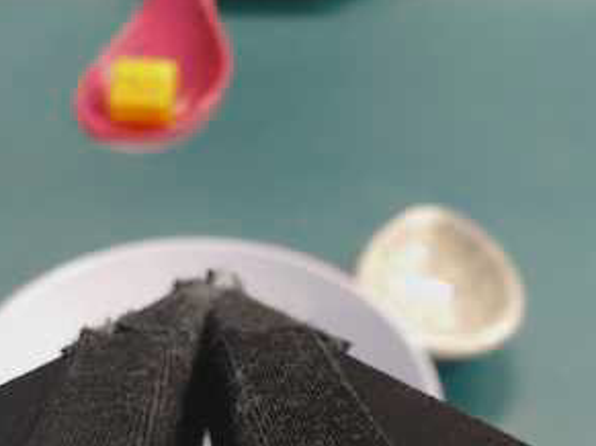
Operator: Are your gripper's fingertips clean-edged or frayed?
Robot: Frayed and worn
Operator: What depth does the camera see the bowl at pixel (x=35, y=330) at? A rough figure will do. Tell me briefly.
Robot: 46 cm.
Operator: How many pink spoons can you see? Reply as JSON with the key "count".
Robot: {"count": 1}
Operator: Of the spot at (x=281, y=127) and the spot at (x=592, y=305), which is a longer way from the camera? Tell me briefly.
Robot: The spot at (x=281, y=127), by depth.
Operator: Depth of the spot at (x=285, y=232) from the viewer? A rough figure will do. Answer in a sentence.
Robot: Its depth is about 57 cm.
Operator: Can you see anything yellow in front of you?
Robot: Yes, there is something yellow in view.
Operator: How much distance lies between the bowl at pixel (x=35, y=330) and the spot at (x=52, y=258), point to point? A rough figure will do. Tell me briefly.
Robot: Just about 9 cm.
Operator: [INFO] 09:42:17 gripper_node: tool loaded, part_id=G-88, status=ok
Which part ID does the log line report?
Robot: G-88
